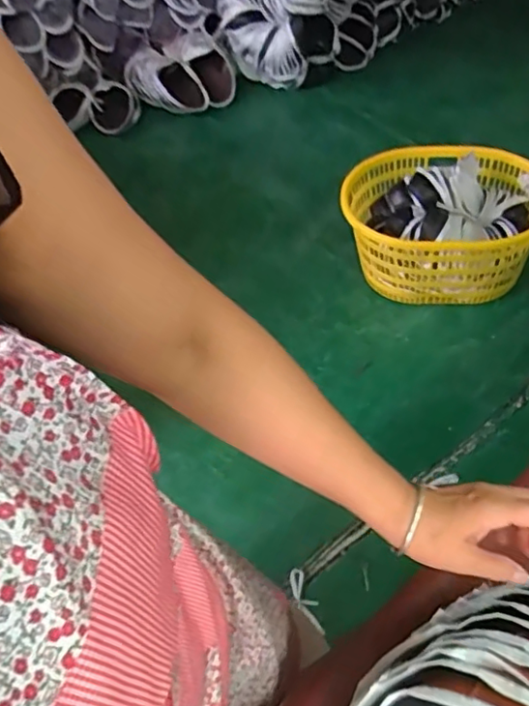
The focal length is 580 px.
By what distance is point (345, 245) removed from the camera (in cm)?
202.5

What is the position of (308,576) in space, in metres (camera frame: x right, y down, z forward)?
(0.112, 0.524, 1.320)

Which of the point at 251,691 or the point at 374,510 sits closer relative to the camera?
the point at 374,510

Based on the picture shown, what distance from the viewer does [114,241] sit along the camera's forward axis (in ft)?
1.023

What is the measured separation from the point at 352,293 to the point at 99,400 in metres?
1.690

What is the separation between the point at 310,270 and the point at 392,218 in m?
0.350

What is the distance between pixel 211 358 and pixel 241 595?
0.786 feet

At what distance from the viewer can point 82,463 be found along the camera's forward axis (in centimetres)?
22.5

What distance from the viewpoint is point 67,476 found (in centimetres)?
21.6

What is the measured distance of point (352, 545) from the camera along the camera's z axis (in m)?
1.338

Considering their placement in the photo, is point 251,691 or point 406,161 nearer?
point 251,691

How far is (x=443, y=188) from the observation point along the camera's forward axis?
5.386ft

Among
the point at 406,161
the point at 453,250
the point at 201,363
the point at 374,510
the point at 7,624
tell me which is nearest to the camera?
the point at 7,624

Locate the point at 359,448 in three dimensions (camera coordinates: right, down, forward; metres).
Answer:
(0.079, 0.077, 0.451)

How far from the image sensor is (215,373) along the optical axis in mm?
414

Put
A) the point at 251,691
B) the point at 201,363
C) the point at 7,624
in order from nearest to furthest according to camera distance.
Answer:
the point at 7,624, the point at 201,363, the point at 251,691

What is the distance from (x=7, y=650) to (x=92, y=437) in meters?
0.075

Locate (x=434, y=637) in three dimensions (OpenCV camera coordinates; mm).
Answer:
(144, 239, 453)

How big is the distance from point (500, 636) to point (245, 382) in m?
0.286

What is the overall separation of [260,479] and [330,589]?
1.060 ft

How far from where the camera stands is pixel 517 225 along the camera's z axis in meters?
1.693

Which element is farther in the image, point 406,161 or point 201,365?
point 406,161

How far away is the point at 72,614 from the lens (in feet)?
0.653
